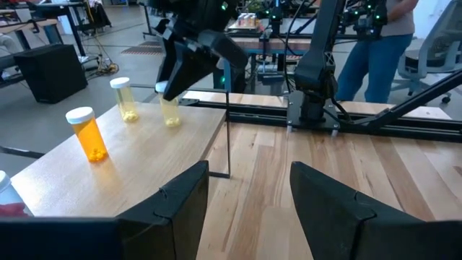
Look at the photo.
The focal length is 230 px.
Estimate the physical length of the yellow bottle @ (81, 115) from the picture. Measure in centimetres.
6.5
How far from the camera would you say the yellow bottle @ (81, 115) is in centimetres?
24.8
